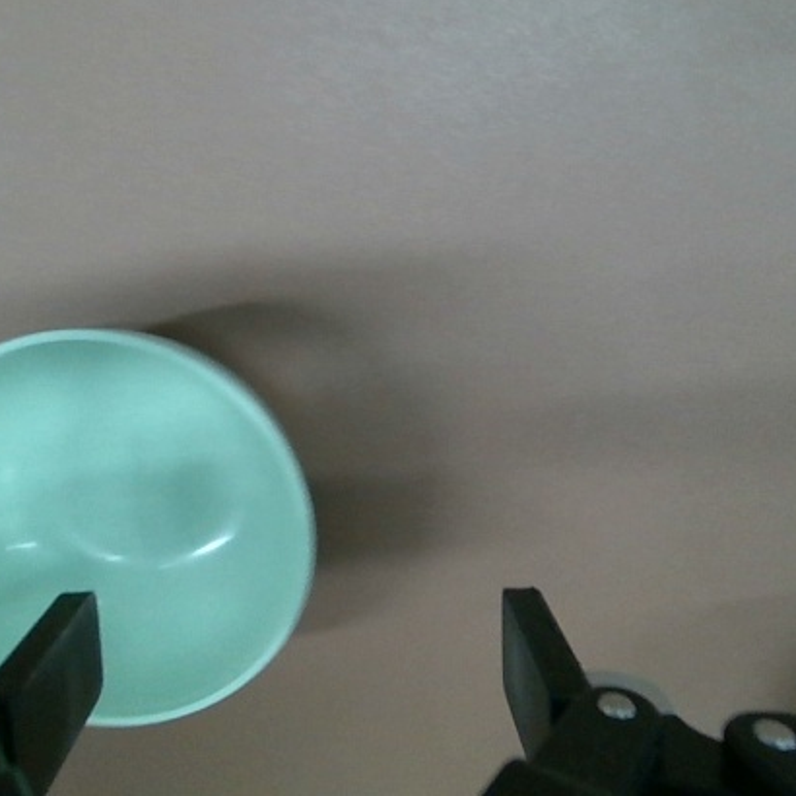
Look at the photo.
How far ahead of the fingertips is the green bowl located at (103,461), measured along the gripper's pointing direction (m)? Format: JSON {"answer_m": 0.113}
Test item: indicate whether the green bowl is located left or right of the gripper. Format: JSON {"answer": "left"}
